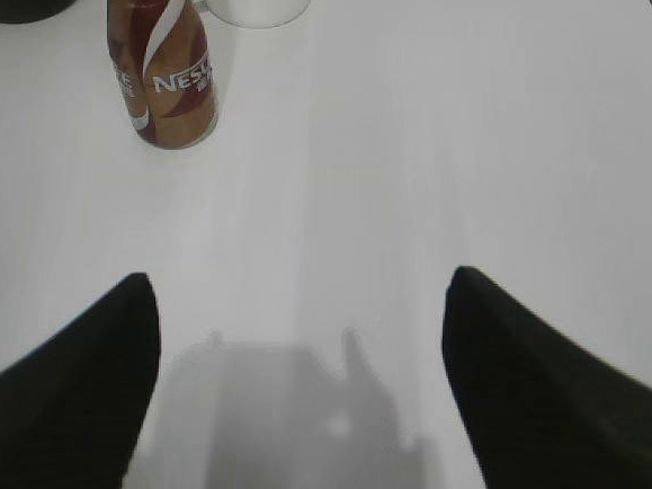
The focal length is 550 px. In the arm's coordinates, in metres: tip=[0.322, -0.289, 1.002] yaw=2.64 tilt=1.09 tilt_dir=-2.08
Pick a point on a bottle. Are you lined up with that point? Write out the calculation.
Bottle: at (157, 35)
Going straight down, the gripper lands at: (301, 478)
Offset right in the image ~ -0.073 m
Offset up in the image ~ 0.194 m
Image right, in the arm's axes = (cos(yaw), sin(yaw)) = (cos(2.64), sin(2.64)) = (-0.877, 0.481)
Image up, in the arm's axes = (-sin(yaw), cos(yaw)) = (-0.481, -0.877)
Move = offset right * image right + offset up * image up = -0.073 * (-0.877, 0.481) + 0.194 * (-0.481, -0.877) = (-0.029, -0.205) m
Goal = tip + move = (0.322, -0.289) + (-0.029, -0.205) = (0.293, -0.494) m
Distance to move = sqrt((-0.029)**2 + (-0.205)**2) = 0.207 m
Lined up (within 0.02 m)? 0.207 >= 0.02, so no
